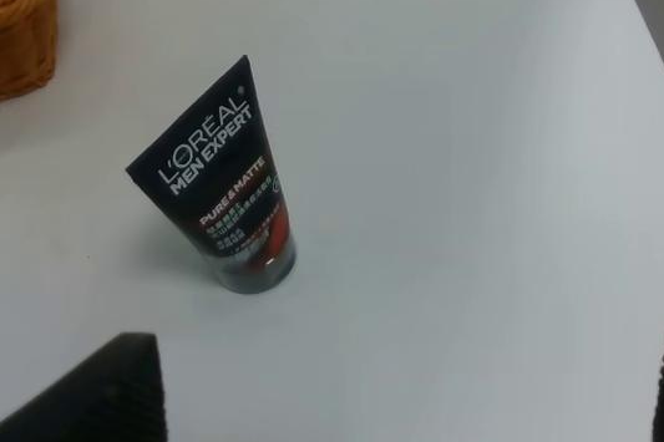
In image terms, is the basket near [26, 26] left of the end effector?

yes

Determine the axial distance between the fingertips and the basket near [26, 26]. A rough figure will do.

0.39 m

